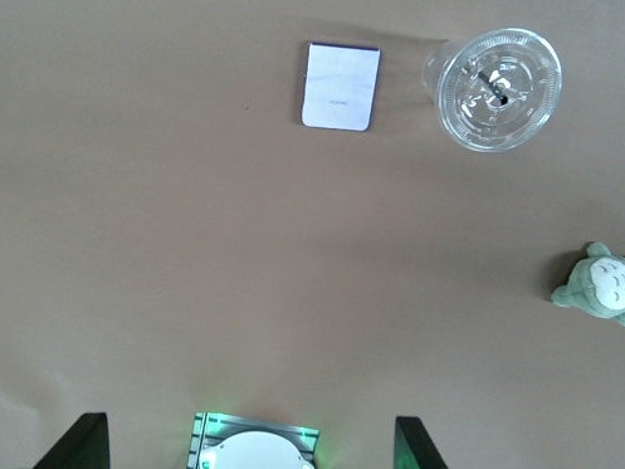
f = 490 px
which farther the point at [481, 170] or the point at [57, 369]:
the point at [57, 369]
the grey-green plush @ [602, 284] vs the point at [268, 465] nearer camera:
the grey-green plush @ [602, 284]
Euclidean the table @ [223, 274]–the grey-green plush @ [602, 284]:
0.463 meters
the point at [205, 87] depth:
0.534 meters
